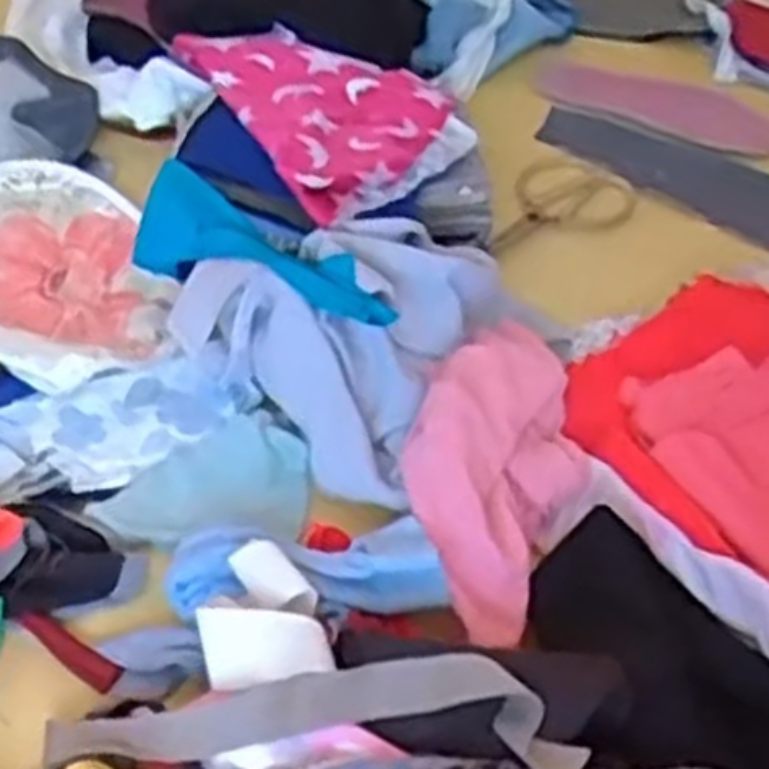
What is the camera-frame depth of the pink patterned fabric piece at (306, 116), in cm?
95.8
